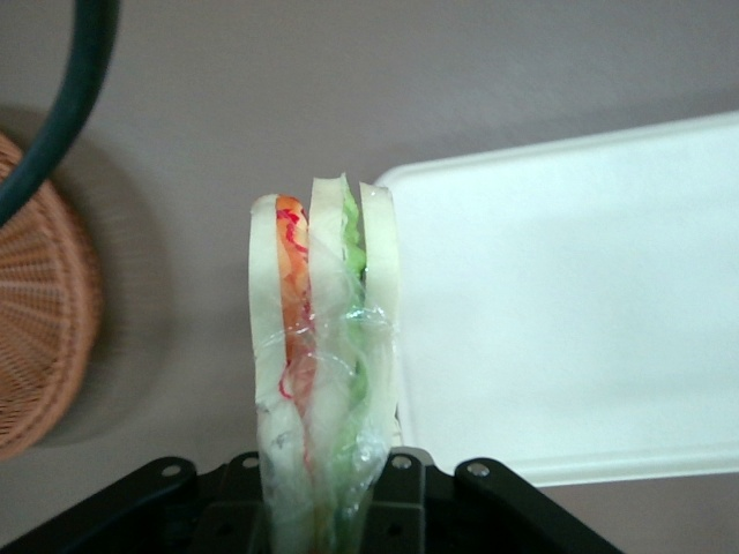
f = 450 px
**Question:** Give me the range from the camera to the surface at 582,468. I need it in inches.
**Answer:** 14.2

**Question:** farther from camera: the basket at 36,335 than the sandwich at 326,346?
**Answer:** Yes.

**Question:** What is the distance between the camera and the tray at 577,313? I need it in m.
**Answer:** 0.341

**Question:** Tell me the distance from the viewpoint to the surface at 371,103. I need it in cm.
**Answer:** 33.1

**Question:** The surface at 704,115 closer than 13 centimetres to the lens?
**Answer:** No.

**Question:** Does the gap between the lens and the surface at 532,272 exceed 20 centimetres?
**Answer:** Yes.

